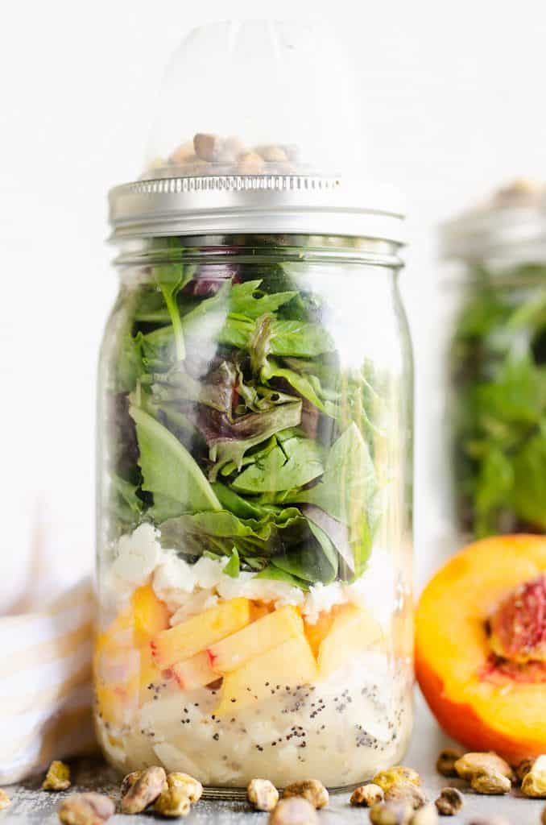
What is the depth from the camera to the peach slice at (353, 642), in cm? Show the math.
Edge pixels: (317, 665), (379, 626)
Actual size parallel to the image plane ≈ 2.1 cm
Size in the image = √((379 - 317)² + (665 - 626)²) = 73 px
Focal length ≈ 1960 px
Depth = focal length · actual size / size in the image = 1960 · 2.1 / 73 = 56.4 cm
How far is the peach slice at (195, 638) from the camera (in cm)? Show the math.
Edge pixels: (153, 656), (250, 606)
Actual size parallel to the image plane ≈ 3.0 cm
Size in the image = √((250 - 153)² + (656 - 606)²) = 109 px
Depth = focal length · actual size / size in the image = 1960 · 3.0 / 109 = 53.9 cm
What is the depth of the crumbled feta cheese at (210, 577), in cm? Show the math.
Edge pixels: (114, 554), (390, 611)
Actual size parallel to the image plane ≈ 7.8 cm
Size in the image = √((390 - 114)² + (611 - 554)²) = 282 px
Depth = focal length · actual size / size in the image = 1960 · 7.8 / 282 = 54.2 cm
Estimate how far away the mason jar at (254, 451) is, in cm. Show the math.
Edge pixels: (244, 23), (244, 788)
Actual size parallel to the image plane ≈ 21.2 cm
Size in the image = 788 - 23 = 765 px
Depth = focal length · actual size / size in the image = 1960 · 21.2 / 765 = 54.3 cm
